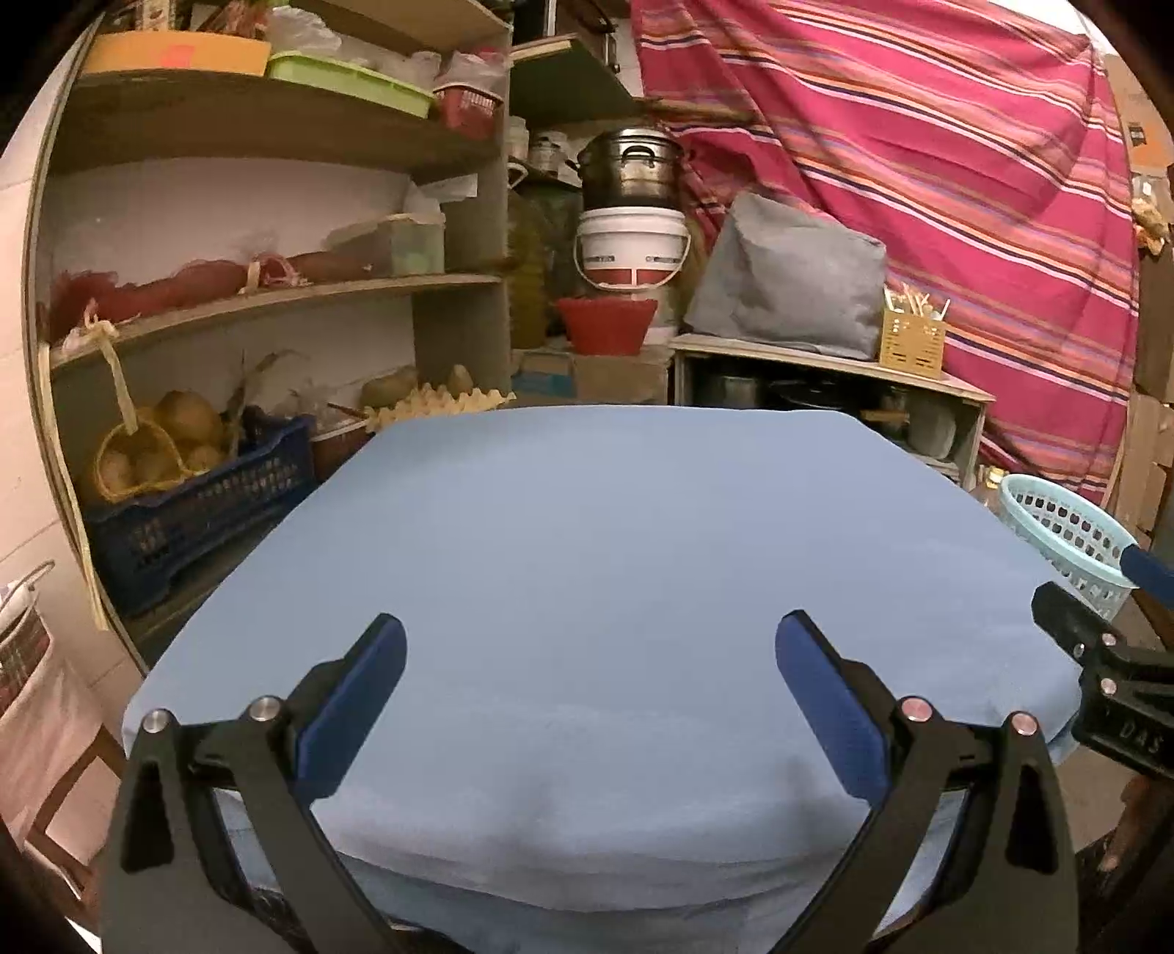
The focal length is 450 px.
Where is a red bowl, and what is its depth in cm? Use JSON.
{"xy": [606, 323], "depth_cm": 92.7}
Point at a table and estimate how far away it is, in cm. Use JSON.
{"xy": [588, 529], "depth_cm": 35.2}
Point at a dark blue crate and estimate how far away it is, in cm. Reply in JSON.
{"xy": [199, 507], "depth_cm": 37.8}
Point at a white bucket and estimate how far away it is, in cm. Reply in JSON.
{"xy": [632, 250], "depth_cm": 103.5}
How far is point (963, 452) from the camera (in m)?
0.778
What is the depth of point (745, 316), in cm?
102.7
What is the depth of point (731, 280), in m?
1.010
